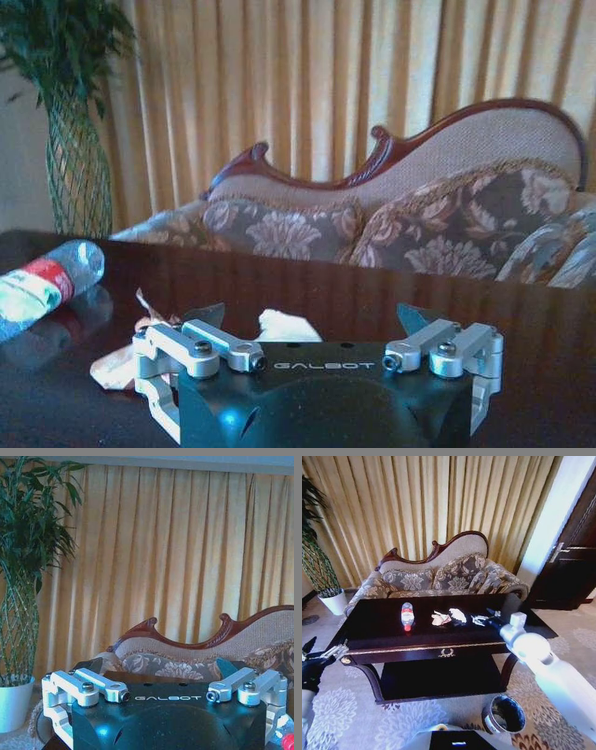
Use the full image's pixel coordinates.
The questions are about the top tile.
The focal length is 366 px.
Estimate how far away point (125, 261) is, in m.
0.584
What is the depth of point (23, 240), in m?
0.689
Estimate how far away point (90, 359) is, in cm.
35.1
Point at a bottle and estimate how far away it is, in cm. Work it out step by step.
Position in the image: (42, 285)
Edges: (29, 263), (58, 307)
Apparent size = sqrt((58 - 29)**2 + (307 - 263)**2) = 53 px
True size ~ 6.2 cm
Depth = focal length * true size / apparent size = 366 * 6.2 / 53 = 42.8 cm
